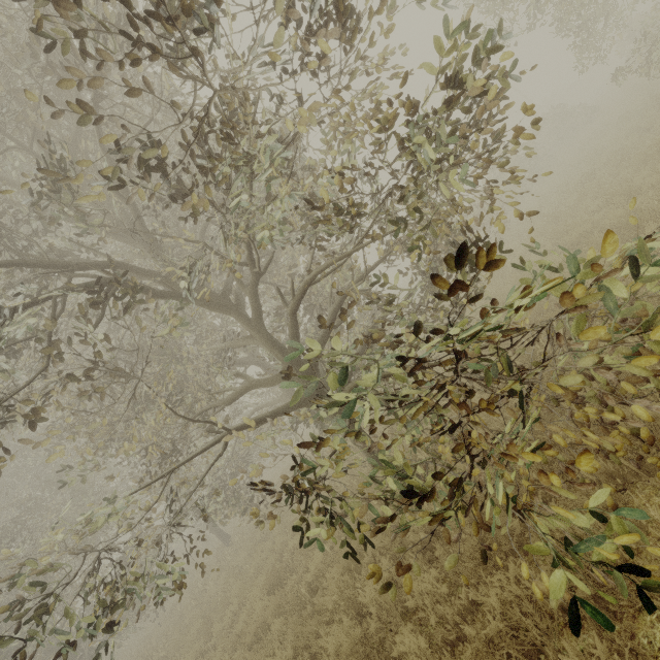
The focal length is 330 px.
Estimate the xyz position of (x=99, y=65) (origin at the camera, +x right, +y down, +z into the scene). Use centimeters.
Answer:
(-169, -194, 242)

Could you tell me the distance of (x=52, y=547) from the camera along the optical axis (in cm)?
406

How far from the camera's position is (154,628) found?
51.5ft

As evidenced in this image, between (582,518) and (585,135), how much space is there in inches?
936

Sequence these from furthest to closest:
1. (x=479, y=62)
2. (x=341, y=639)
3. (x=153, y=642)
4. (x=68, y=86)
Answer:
(x=153, y=642), (x=341, y=639), (x=479, y=62), (x=68, y=86)

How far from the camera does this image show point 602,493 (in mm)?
1997

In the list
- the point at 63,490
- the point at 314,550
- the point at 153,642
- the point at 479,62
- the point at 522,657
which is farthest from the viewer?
the point at 153,642

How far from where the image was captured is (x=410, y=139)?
3.03 meters

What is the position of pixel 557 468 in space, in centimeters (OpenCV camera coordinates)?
(271, 165, 393)

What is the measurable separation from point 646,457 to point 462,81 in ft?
13.3

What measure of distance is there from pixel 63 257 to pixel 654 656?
910 cm

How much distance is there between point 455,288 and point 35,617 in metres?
4.98

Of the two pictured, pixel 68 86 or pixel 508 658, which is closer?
pixel 68 86

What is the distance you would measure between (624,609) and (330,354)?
3447 millimetres

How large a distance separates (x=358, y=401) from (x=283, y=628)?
5.36 metres

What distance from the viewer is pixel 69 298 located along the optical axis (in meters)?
7.16

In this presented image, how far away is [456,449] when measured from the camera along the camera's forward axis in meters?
2.50

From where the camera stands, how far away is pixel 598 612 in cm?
159

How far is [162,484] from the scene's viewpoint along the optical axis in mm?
7168

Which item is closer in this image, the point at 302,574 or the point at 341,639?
the point at 341,639

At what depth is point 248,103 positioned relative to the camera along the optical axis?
2.62 metres

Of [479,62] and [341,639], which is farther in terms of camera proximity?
[341,639]

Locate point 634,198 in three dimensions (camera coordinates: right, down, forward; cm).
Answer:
(227, -98, 245)
